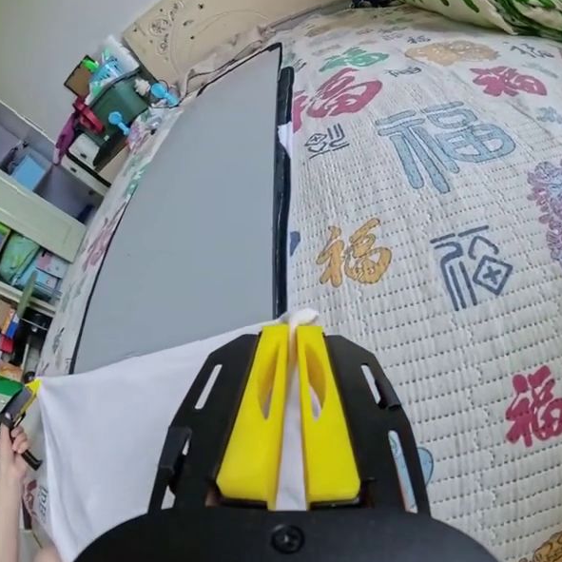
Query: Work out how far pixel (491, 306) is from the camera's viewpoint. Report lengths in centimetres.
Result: Roughly 21.3 centimeters from the viewpoint.
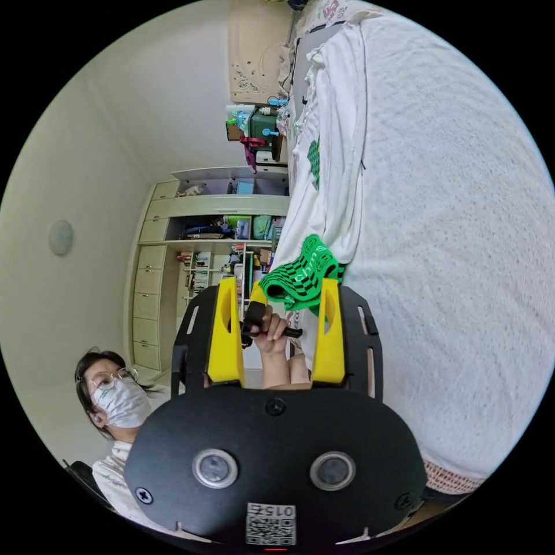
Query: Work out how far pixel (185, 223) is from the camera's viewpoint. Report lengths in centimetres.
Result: Roughly 330.1 centimeters from the viewpoint.
